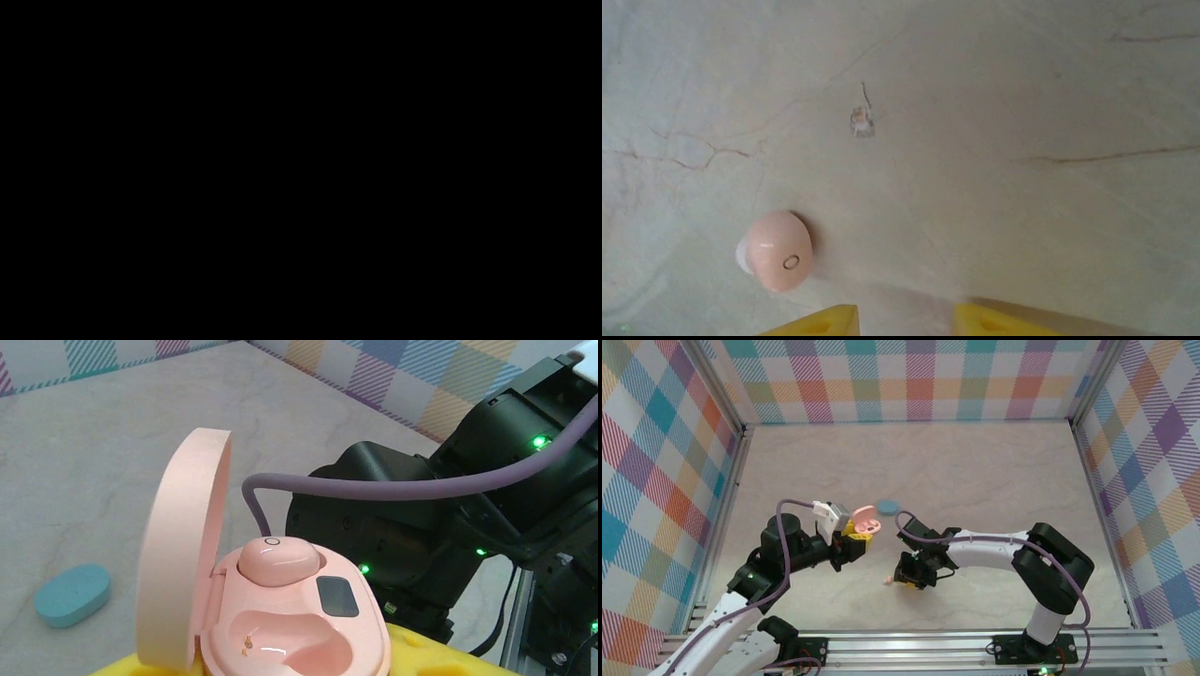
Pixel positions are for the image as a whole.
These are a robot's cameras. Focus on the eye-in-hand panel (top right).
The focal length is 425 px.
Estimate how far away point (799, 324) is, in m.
0.08
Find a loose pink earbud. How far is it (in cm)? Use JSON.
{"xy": [779, 251], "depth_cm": 10.1}
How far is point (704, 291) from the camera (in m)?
0.16
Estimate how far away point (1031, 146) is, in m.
0.07
